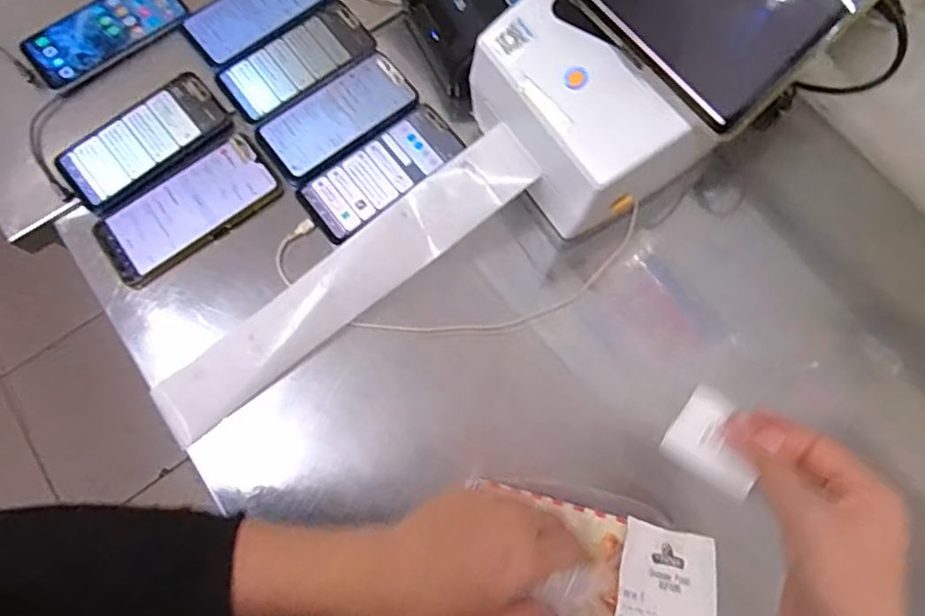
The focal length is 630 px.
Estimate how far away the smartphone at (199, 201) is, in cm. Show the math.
Edges: (111, 260), (264, 161)
True size across the line of sight ≈ 17.6 cm
Apparent size = √((264 - 111)² + (260 - 161)²) = 182 px
Depth = focal length × true size / apparent size = 630 × 17.6 / 182 = 60.9 cm
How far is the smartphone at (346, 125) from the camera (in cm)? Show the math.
Edges: (272, 160), (401, 73)
True size across the line of sight ≈ 16.0 cm
Apparent size = √((401 - 272)² + (160 - 73)²) = 156 px
Depth = focal length × true size / apparent size = 630 × 16.0 / 156 = 64.6 cm
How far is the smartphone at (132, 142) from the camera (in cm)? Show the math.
Edges: (71, 190), (215, 96)
True size across the line of sight ≈ 17.3 cm
Apparent size = √((215 - 71)² + (190 - 96)²) = 172 px
Depth = focal length × true size / apparent size = 630 × 17.3 / 172 = 63.4 cm
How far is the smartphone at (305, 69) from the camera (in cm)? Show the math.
Edges: (232, 101), (360, 22)
True size across the line of sight ≈ 15.9 cm
Apparent size = √((360 - 232)² + (101 - 22)²) = 150 px
Depth = focal length × true size / apparent size = 630 × 15.9 / 150 = 66.8 cm
